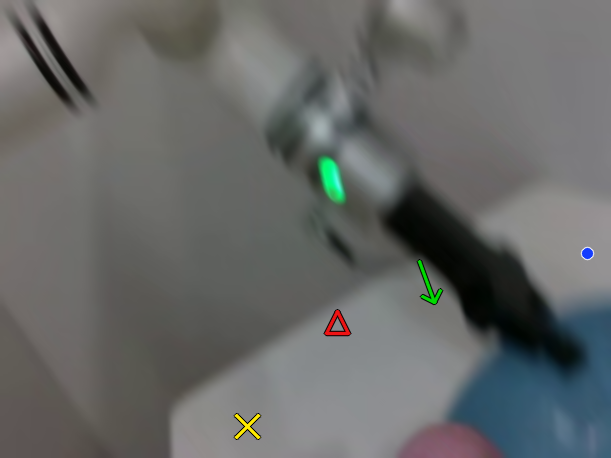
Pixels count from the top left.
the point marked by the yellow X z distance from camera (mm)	586
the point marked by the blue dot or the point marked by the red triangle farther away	point marked by the red triangle
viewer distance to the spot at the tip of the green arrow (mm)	614
